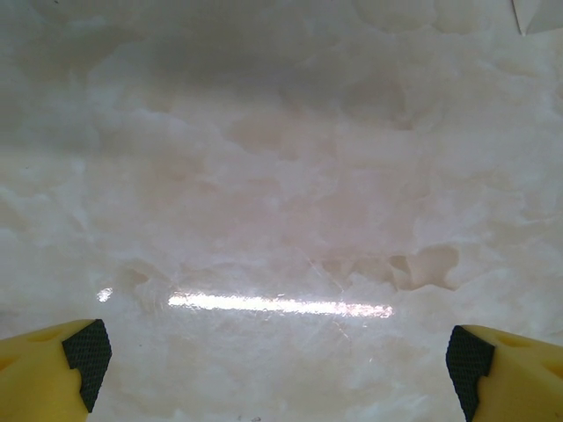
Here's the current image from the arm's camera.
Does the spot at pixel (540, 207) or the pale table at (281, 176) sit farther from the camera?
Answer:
The spot at pixel (540, 207).
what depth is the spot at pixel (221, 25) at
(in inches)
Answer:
About 5.5 inches.
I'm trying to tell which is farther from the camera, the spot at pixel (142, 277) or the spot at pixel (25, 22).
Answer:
The spot at pixel (142, 277).
